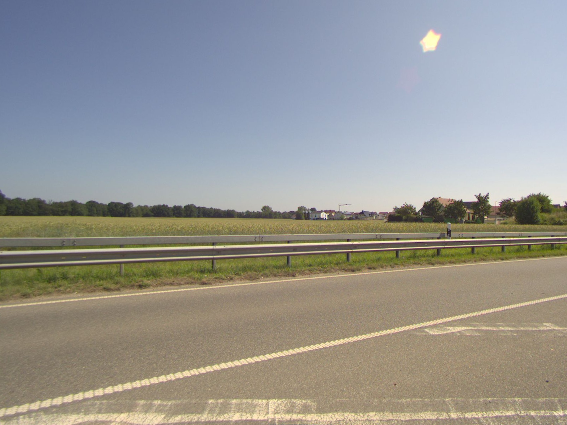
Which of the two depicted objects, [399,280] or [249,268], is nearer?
[399,280]

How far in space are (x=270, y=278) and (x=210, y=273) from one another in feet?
4.26

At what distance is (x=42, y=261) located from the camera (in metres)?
6.50

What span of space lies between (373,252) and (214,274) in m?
5.74

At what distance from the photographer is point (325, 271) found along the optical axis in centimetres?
867

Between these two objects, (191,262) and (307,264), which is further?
(191,262)

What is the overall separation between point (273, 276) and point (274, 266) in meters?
0.90

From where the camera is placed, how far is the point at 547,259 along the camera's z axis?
11945 mm

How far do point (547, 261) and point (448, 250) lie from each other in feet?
10.4

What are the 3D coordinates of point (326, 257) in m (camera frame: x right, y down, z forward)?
(1.27, 1.29, 10.24)

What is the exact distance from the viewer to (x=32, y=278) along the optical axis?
6530 mm

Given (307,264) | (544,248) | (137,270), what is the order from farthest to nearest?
(544,248), (307,264), (137,270)

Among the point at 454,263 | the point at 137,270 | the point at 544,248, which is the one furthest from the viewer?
the point at 544,248

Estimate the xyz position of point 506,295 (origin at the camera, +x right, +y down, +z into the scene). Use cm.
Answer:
(422, 151, 642)

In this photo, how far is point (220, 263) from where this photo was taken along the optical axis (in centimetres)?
971

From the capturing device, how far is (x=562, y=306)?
5.82 metres

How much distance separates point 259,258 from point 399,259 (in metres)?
4.22

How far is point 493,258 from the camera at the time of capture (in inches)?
465

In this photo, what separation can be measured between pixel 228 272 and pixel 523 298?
230 inches

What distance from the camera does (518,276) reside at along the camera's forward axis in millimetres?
8432

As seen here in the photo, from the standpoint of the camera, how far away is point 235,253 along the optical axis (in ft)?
27.1

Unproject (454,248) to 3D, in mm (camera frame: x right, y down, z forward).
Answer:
(7029, 1416, 14054)
